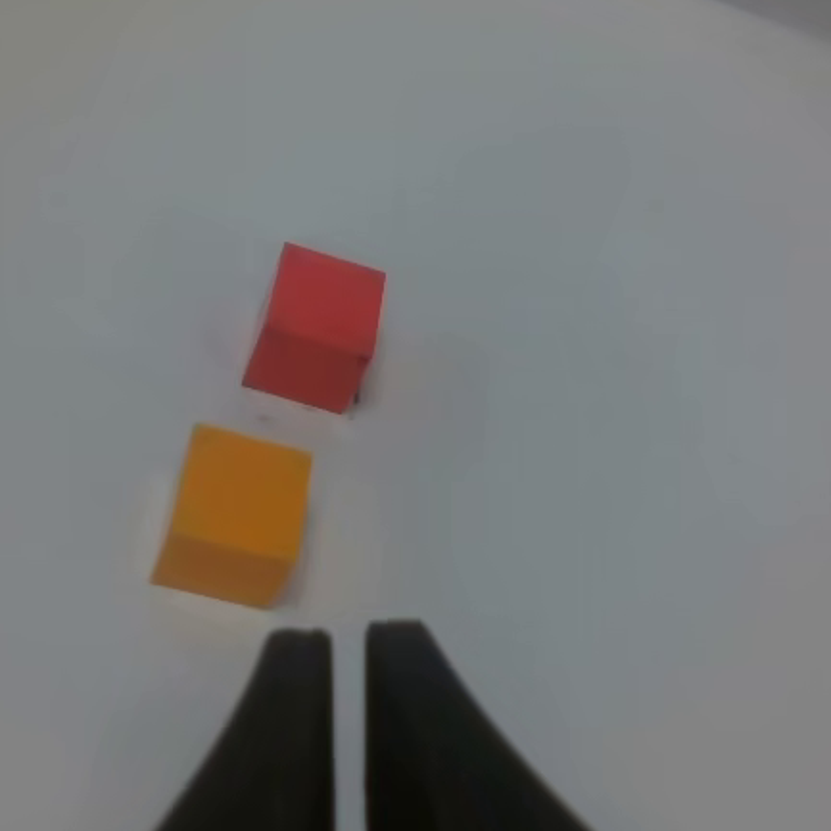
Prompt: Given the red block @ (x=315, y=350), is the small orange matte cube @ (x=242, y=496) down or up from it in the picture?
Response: down

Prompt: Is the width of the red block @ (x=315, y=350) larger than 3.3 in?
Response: nope

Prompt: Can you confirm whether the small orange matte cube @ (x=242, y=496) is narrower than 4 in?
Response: yep

